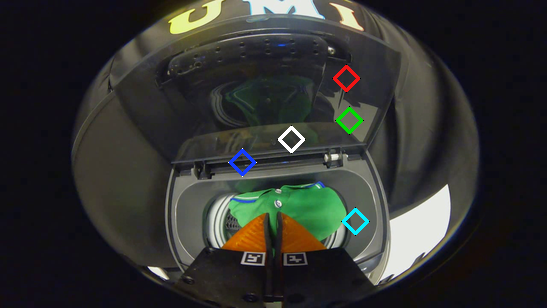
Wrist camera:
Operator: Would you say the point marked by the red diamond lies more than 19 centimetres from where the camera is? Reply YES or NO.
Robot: NO.
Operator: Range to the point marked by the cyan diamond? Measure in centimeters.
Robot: 19.5 centimetres.
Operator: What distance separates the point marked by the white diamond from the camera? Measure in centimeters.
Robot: 19.5 centimetres.
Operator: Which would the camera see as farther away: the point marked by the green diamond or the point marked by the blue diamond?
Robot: The point marked by the blue diamond.
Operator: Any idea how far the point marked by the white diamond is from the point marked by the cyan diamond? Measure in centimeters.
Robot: 20.5 centimetres.
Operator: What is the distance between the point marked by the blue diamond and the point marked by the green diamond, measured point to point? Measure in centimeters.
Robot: 18.0 centimetres.
